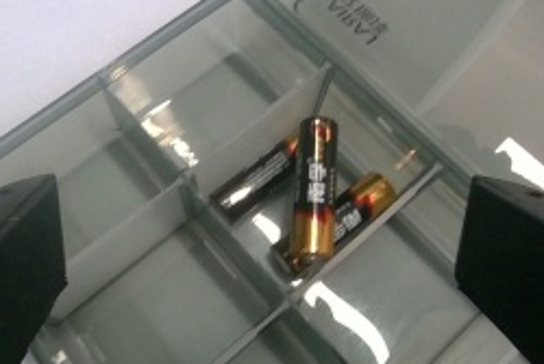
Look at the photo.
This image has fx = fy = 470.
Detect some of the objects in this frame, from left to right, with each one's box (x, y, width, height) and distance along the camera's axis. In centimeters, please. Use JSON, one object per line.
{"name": "black and gold battery", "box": [211, 131, 87, 91], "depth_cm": 17.6}
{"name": "black and gold battery", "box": [272, 172, 124, 103], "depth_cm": 17.0}
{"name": "black and gold battery", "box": [287, 116, 50, 159], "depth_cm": 15.4}

